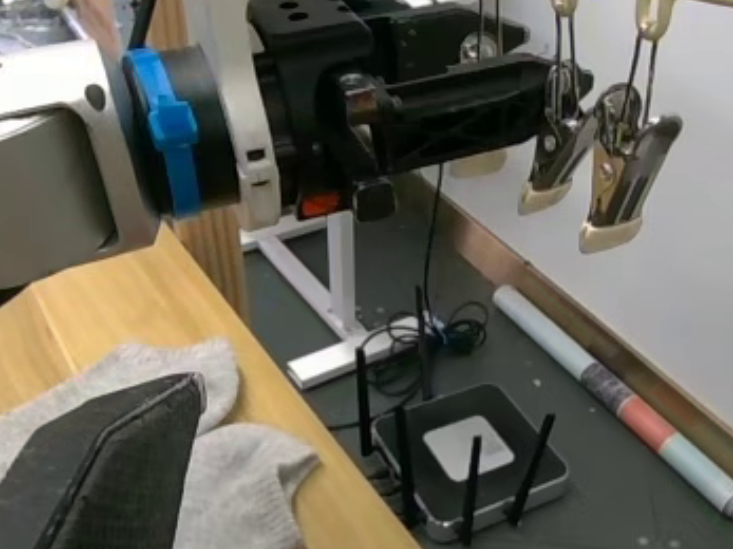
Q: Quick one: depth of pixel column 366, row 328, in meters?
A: 1.44 m
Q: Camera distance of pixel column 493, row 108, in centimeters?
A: 25 cm
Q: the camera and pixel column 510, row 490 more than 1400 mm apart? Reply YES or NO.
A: NO
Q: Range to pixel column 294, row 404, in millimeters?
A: 458 mm
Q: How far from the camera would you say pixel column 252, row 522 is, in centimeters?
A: 38 cm
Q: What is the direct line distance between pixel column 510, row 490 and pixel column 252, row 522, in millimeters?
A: 782 mm
